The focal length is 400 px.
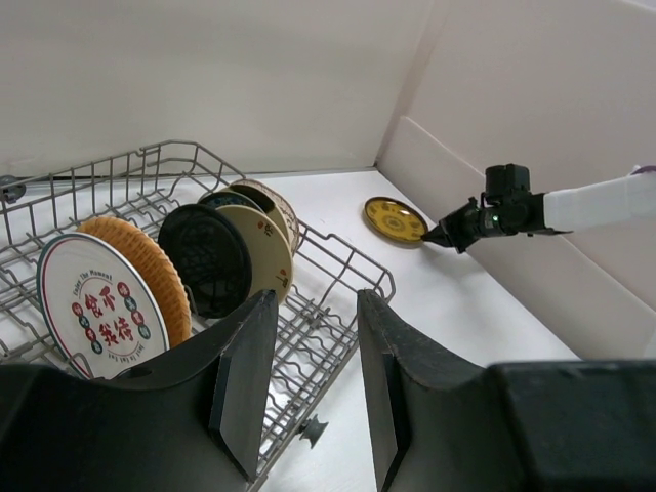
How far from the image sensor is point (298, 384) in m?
0.50

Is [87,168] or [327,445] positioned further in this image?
[87,168]

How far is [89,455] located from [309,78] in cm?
83.8

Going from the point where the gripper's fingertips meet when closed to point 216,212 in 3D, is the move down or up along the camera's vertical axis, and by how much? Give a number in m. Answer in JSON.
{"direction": "up", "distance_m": 0.063}

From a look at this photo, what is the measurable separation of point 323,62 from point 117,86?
1.256 ft

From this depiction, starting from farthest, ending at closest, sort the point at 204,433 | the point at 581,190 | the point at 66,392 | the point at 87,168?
the point at 87,168 → the point at 581,190 → the point at 204,433 → the point at 66,392

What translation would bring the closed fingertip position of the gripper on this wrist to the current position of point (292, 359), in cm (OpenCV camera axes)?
(-4.4, 12.6, 38.2)

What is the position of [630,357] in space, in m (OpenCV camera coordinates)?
(0.554, 0.194, 0.731)

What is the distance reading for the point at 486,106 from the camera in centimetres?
84.7

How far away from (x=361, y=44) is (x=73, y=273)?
27.26 inches

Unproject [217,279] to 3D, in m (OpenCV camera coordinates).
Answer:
(-0.143, 0.034, 0.509)

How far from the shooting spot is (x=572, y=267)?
0.78 m

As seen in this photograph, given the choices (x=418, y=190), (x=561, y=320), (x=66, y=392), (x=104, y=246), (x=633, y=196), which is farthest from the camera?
(x=418, y=190)

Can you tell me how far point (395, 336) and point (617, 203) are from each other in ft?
1.85

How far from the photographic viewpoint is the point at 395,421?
66 mm

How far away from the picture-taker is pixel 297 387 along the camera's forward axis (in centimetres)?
50.3

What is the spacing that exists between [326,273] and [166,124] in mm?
373

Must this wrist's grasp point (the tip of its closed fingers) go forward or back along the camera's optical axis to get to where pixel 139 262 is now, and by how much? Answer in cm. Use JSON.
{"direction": "forward", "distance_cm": 21.8}

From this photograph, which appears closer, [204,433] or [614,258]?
[204,433]

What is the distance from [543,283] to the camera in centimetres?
82.2

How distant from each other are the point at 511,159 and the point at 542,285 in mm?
269

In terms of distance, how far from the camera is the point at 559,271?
796 millimetres

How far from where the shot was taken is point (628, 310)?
720 mm

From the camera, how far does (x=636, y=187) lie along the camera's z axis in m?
0.50

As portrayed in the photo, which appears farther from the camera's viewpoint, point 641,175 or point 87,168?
point 87,168

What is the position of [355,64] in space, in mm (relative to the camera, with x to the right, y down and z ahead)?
(52, -395, 838)

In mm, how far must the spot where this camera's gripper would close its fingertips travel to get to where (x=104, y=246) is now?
269
